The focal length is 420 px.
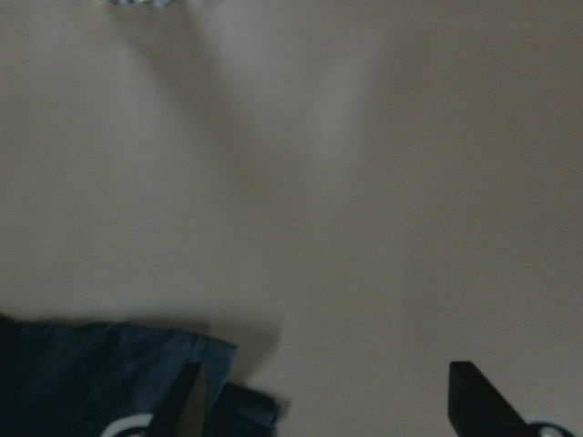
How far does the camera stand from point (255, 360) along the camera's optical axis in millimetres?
264

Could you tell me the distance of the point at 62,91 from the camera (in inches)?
14.08

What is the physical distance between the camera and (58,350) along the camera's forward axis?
27.5 cm

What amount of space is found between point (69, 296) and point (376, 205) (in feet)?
0.731

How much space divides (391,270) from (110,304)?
191 mm

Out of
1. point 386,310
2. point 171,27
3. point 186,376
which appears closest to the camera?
point 186,376

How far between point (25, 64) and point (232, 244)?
259 millimetres

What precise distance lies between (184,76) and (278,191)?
133mm

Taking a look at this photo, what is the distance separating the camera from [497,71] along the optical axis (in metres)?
0.322

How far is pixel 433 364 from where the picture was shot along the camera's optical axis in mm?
258

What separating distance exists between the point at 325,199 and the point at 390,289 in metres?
0.076

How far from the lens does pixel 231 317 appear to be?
27.6 cm

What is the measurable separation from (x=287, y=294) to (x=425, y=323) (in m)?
0.090

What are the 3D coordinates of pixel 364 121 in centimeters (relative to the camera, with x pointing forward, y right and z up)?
(31.5, 5.4, 7.1)

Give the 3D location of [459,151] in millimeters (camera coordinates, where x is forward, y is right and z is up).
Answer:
(298, 118, 46)

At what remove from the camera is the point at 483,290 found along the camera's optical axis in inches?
10.55

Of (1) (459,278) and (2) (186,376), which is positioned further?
(1) (459,278)

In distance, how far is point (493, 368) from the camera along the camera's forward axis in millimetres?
253

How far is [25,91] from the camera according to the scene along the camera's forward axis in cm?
36.1

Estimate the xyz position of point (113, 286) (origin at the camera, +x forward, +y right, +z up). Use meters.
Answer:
(0.292, -0.124, -0.048)

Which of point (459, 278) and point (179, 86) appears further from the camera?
point (179, 86)

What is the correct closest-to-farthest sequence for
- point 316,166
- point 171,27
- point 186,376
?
point 186,376 → point 316,166 → point 171,27
